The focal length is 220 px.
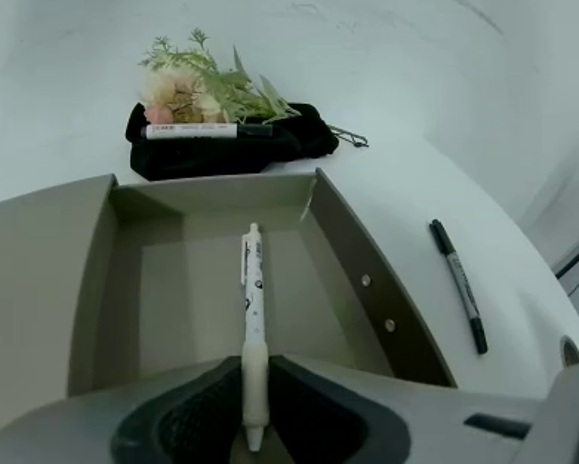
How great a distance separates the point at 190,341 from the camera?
11.1 cm

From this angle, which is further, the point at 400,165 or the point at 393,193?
the point at 400,165

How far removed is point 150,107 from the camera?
208 millimetres

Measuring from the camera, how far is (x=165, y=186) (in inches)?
5.99

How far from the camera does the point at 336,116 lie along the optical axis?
15.87 inches

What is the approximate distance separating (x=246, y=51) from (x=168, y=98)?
6.40 inches

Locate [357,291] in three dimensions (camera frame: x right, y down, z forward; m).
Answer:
(0.049, 0.041, 0.155)

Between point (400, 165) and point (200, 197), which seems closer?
point (200, 197)

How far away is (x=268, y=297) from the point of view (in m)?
0.142

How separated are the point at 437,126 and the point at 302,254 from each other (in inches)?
20.83

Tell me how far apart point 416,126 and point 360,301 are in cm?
48.4

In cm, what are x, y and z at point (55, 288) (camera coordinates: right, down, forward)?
(-11.0, 2.6, 7.0)

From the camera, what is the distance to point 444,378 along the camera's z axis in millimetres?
90

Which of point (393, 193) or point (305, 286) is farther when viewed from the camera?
point (393, 193)

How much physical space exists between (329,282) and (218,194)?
110mm

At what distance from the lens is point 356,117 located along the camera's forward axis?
0.416 meters

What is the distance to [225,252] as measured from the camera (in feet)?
0.516
